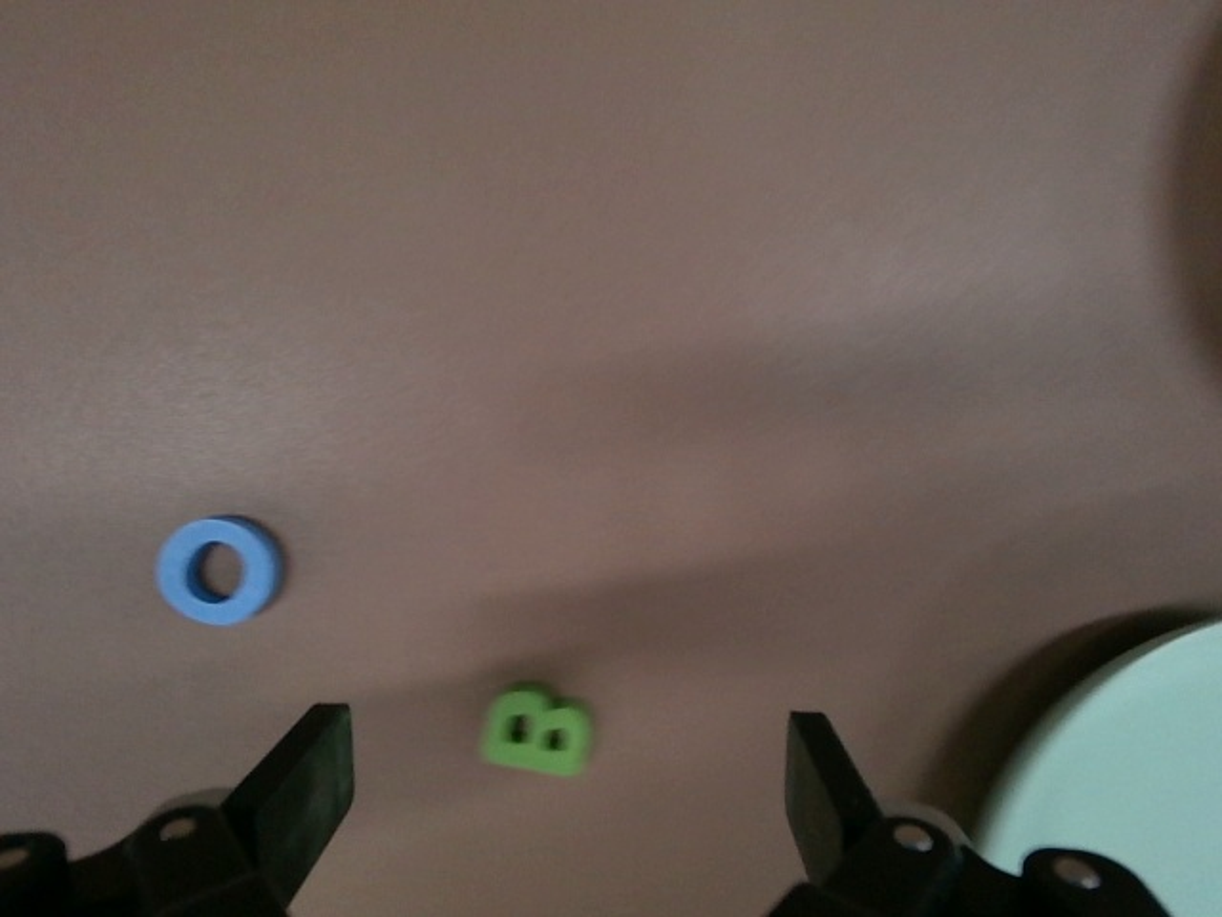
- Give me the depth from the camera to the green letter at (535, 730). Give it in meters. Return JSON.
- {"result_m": 0.237}
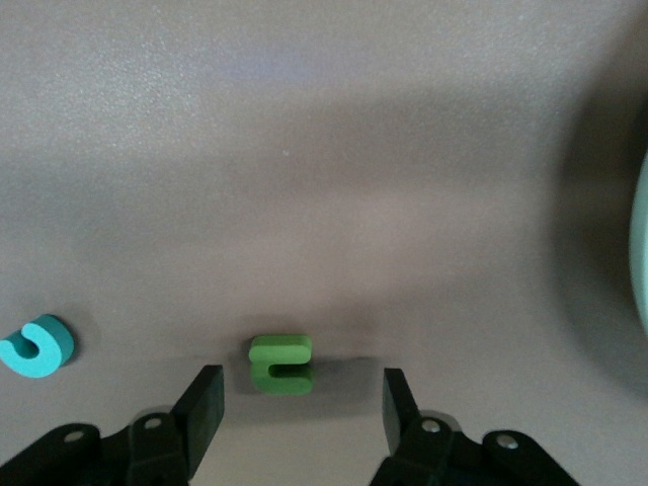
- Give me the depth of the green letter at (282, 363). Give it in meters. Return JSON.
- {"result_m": 0.157}
